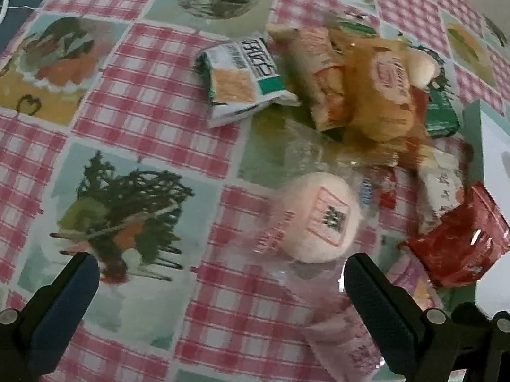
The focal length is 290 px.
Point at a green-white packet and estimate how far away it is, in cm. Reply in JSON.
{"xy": [245, 79], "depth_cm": 19.5}
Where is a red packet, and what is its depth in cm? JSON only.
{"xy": [462, 244], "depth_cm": 14.3}
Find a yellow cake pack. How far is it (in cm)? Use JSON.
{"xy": [382, 93], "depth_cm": 15.8}
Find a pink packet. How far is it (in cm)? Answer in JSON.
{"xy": [344, 343], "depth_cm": 13.9}
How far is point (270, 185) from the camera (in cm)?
20.2
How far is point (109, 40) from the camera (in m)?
0.231
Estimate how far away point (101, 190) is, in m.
0.190
